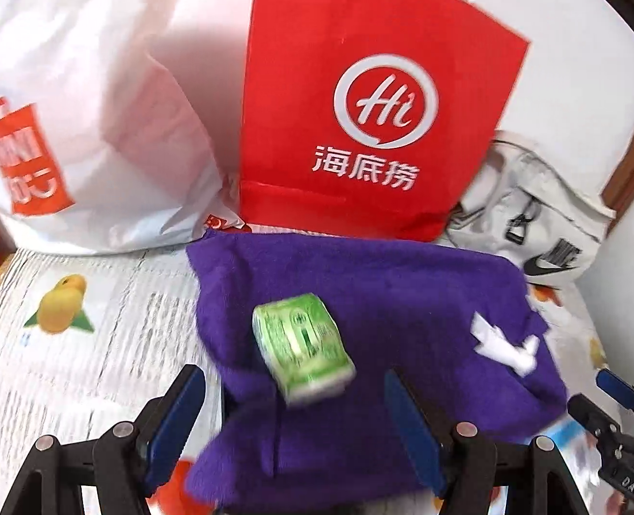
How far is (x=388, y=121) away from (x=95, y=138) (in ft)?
0.70

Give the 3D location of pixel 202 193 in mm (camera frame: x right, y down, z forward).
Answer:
(-104, -61, 256)

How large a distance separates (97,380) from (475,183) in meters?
0.42

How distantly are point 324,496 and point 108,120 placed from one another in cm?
24.9

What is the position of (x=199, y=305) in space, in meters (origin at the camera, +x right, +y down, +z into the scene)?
(-0.084, 0.033, 0.198)

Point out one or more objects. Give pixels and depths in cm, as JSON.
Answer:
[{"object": "green packet", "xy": [302, 346], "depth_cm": 19.7}]

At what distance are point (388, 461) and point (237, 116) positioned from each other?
357 millimetres

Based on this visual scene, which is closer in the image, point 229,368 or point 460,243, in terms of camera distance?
point 229,368

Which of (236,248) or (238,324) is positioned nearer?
(238,324)

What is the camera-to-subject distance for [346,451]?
0.567ft

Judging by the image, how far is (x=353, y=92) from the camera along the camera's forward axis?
0.678ft

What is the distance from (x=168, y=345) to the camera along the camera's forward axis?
0.652ft

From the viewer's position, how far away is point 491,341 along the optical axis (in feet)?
0.78

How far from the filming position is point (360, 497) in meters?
0.13

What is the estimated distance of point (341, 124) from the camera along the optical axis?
227 millimetres

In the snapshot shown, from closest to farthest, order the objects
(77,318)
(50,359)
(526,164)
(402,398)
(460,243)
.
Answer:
(402,398), (50,359), (77,318), (526,164), (460,243)

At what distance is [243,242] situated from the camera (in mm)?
239

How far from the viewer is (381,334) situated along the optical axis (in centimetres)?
24.6
